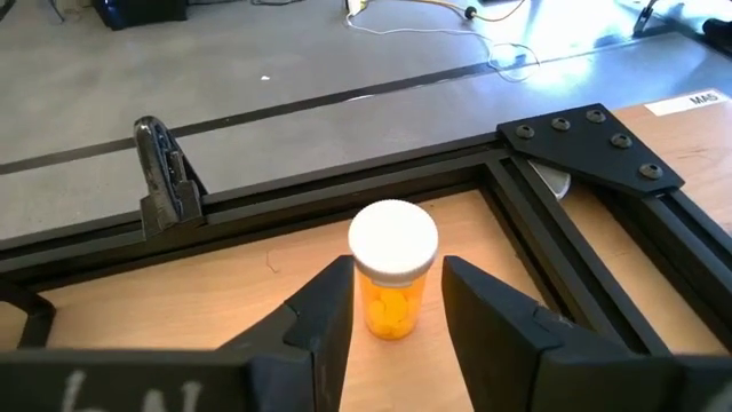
> From the camera's point of view, is the point at <687, 322> or the white cap seen at <392, 269> farther away?
point at <687, 322>
> What distance separates the point at <486, 263> from the camera? (in centimetres) A rough figure will do. Leave out the unit.
17
> What's the camera's distance to the point at <260, 177>? (in centimetres) A rough figure will do. Leave out the unit.
129
> Check which of the point at <613, 299> and the point at <151, 102> is farther from the camera.
point at <151, 102>
> Could you estimate how far the point at <533, 74> is from the camera? (in centimetres) A rough figure will do. Leave out the unit.
165
> Camera-to-point at <53, 181> range? (in centimetres) A rough figure will do. Leave out the unit.
132
> Say how far the point at <151, 102> is from the point at <613, 299>. (in centimetres) A rough figure will do. Leave out the unit.
185
